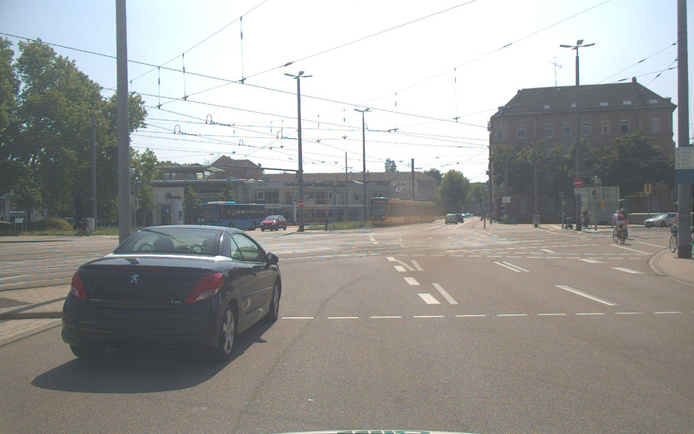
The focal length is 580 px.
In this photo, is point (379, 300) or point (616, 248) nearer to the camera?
point (379, 300)

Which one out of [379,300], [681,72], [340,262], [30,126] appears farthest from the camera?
[30,126]

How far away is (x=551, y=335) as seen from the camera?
25.4ft

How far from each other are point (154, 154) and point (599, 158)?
59889 millimetres

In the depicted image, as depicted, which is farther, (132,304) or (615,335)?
(615,335)

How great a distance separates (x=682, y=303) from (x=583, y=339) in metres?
4.59

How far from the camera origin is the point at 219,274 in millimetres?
5628

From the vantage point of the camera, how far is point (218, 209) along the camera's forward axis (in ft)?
192

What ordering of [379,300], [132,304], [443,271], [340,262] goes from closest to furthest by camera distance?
[132,304] < [379,300] < [443,271] < [340,262]

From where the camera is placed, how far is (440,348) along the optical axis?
6921 mm

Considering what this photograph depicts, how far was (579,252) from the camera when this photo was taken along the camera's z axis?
913 inches

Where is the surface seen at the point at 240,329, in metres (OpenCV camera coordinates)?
(-1.31, 1.29, 6.82)

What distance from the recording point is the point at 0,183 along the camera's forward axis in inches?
2298

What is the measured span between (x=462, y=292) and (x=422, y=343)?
5.27m

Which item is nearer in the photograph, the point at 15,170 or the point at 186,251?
the point at 186,251

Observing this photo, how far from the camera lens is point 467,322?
28.9 feet

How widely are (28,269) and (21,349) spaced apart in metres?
12.3

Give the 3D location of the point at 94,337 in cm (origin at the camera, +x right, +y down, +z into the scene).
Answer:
(-244, 112, 553)

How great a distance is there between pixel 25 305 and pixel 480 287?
8.90m

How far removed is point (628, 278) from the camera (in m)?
15.1

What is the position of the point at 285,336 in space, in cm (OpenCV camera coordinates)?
(-89, 153, 765)

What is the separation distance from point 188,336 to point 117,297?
77 centimetres

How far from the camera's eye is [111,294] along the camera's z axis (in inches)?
221
